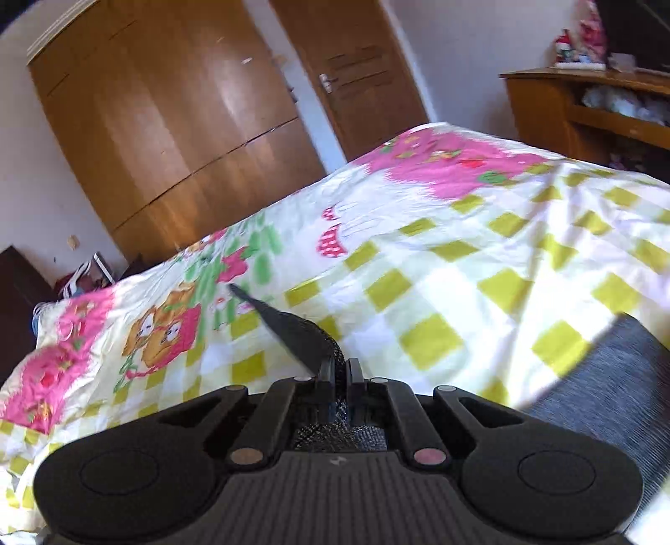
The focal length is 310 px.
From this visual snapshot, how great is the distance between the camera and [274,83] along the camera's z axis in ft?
5.76

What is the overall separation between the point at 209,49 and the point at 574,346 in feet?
7.78

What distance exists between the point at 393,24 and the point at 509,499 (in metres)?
3.24

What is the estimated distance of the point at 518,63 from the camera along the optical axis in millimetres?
1259

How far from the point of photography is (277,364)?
41.3 cm

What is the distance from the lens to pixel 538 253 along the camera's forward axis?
0.34 m

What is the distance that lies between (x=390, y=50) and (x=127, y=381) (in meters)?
3.04

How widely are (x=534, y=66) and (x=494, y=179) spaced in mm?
1439

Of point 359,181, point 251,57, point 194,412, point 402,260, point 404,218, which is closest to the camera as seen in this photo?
point 194,412

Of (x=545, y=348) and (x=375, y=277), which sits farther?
(x=375, y=277)

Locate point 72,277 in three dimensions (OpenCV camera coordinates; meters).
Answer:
(-1.430, -0.072, 1.246)

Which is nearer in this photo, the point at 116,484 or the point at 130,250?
the point at 116,484

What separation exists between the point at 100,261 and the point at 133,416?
56.18 inches

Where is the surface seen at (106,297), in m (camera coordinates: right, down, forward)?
(-0.946, 0.026, 1.032)

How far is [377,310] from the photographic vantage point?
1.343ft

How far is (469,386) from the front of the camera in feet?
0.88

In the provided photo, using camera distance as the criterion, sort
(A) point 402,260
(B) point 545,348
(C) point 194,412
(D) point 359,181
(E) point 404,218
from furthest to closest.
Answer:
(D) point 359,181 → (E) point 404,218 → (A) point 402,260 → (B) point 545,348 → (C) point 194,412

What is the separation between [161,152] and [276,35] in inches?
55.08

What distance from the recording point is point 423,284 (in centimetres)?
39.6

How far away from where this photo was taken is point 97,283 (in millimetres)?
1376

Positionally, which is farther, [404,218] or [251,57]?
[251,57]

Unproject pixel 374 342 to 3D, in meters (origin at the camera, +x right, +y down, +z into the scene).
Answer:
(0.046, 0.061, 0.368)

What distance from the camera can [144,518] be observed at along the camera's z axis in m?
0.03
